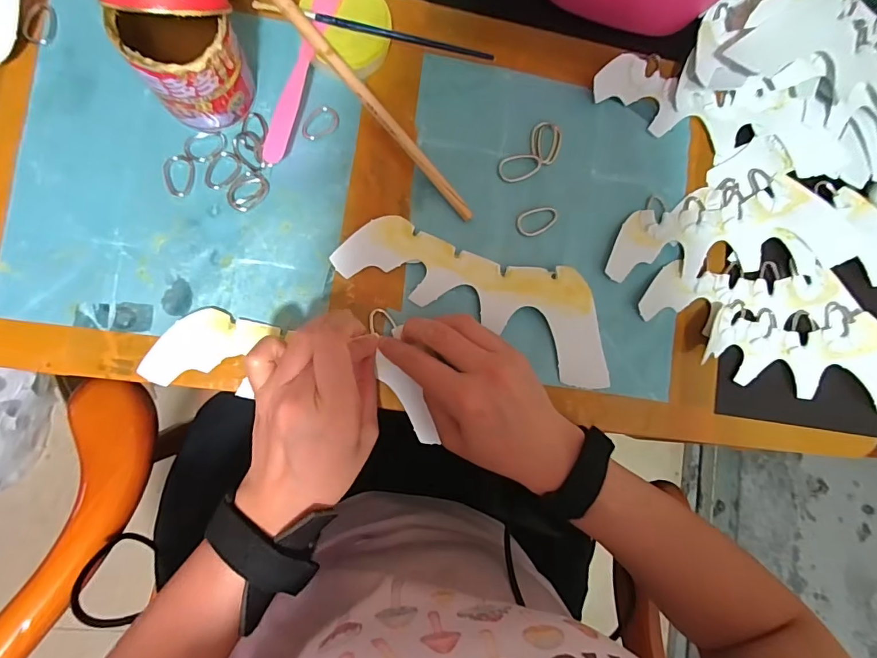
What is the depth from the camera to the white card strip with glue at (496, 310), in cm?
33.8
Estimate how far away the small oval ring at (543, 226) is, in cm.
35.1
